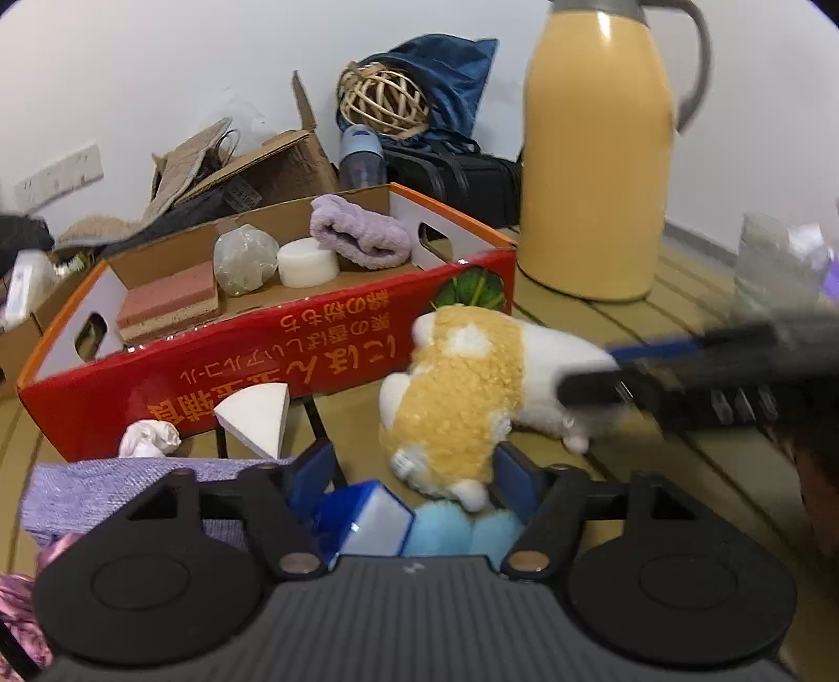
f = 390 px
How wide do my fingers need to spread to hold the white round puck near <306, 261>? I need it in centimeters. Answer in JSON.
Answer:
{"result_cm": 5.6}
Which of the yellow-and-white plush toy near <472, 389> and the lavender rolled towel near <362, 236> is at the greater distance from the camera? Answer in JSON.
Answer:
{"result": "lavender rolled towel"}
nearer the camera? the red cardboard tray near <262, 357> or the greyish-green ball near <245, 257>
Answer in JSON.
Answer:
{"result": "red cardboard tray"}
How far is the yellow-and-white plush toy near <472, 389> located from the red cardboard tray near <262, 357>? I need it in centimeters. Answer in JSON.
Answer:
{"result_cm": 11.3}
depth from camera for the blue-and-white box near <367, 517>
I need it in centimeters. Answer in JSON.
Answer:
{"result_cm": 10.9}
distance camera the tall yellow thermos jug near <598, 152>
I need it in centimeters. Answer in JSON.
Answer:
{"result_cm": 24.6}
